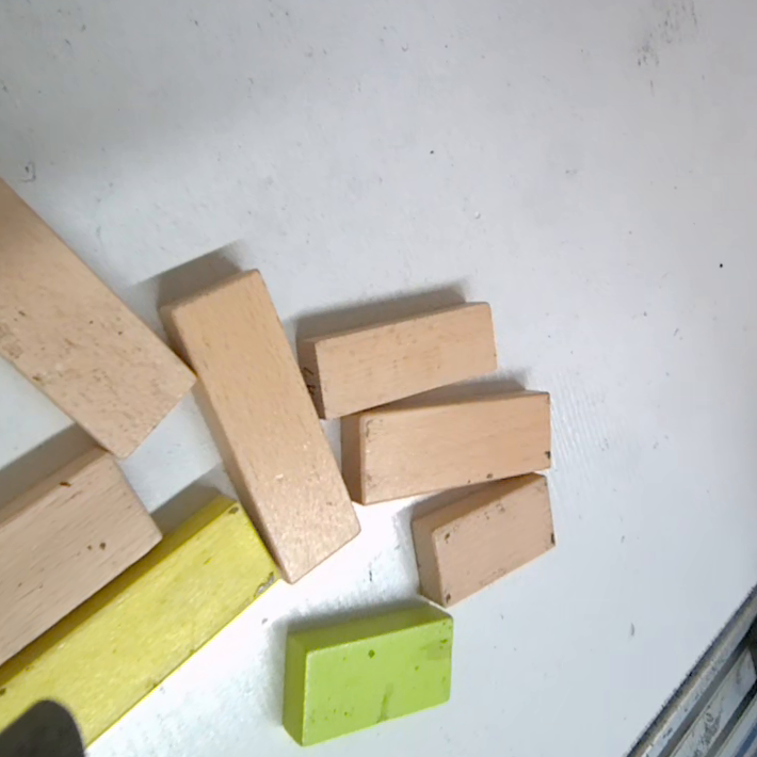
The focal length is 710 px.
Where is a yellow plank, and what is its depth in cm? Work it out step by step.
Pixel: (94, 665)
Edge pixels: (71, 612), (137, 700)
Size in pixels = √((137 - 71)² + (700 - 612)²) = 110 px
Real size ≈ 3.0 cm
Distance from the camera = focal length · real size / size in pixels = 710 · 3.0 / 110 = 19.4 cm
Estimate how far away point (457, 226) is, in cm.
27.4
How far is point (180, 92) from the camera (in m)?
0.213
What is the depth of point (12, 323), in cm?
17.7
